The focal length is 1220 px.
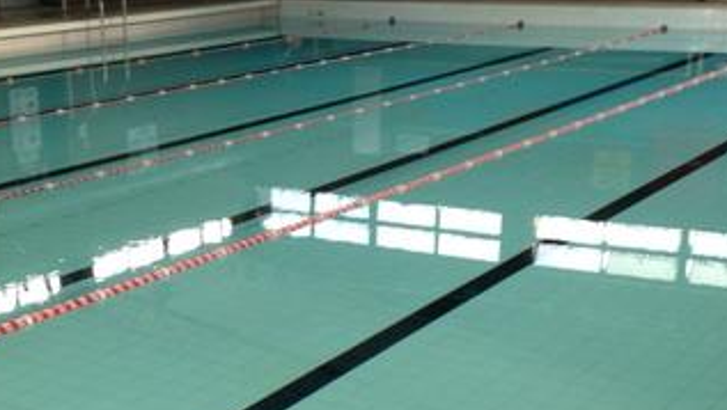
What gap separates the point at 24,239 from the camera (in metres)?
5.79

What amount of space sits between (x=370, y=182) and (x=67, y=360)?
10.0 feet

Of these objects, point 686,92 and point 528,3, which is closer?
point 686,92

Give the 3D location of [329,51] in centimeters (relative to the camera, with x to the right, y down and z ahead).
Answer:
(-37, -164, 1313)

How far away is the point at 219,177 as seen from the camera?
7139mm

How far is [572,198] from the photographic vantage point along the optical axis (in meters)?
6.58

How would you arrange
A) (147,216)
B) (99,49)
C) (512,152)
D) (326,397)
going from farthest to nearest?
(99,49) > (512,152) > (147,216) > (326,397)

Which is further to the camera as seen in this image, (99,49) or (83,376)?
(99,49)

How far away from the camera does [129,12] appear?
14.6 meters

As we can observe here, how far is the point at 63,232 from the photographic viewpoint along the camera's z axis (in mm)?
5923

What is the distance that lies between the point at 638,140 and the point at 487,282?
332cm

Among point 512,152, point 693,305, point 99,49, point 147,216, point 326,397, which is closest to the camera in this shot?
point 326,397

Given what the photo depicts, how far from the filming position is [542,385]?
402 centimetres

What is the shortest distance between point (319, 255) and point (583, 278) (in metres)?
1.17

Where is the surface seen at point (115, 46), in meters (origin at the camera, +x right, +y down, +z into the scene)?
(-2.77, -1.77, 13.56)

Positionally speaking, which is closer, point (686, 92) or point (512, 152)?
point (512, 152)

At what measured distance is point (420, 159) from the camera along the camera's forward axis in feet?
24.9

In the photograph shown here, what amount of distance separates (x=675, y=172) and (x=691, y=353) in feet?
9.74

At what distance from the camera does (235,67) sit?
1197 centimetres

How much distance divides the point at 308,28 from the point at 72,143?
781 centimetres

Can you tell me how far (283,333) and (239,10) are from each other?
39.1 ft

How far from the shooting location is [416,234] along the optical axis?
5.86 meters

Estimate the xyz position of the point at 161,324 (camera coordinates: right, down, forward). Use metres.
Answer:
(-0.77, 0.45, 4.59)
